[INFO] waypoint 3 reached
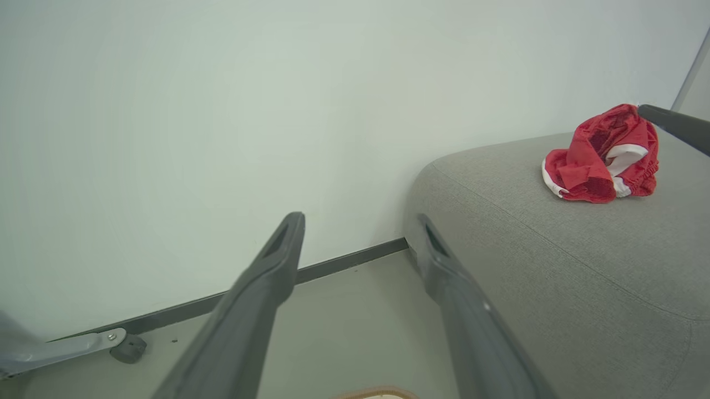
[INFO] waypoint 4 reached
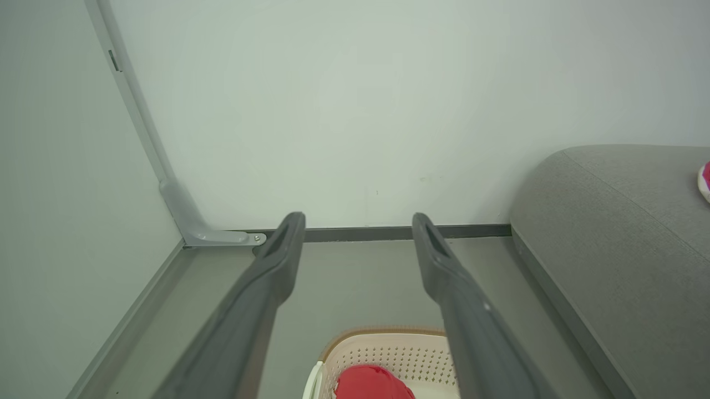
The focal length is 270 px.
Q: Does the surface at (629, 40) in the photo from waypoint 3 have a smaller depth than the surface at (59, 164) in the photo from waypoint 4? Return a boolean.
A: False
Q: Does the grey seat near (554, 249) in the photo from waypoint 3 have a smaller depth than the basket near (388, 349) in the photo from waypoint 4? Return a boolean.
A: True
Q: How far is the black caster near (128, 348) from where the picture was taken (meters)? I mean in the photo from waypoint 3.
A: About 0.539 m.
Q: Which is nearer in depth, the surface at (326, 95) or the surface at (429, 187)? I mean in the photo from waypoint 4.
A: The surface at (326, 95).
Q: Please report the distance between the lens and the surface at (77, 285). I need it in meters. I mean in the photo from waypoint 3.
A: About 0.503 m.
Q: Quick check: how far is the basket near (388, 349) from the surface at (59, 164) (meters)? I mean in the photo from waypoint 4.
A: About 0.598 m.
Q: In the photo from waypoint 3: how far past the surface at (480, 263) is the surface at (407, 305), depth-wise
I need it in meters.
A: About 0.189 m.
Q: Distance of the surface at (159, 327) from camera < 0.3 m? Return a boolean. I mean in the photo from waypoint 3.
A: False
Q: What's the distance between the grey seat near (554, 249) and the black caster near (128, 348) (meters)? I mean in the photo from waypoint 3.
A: About 0.812 m.
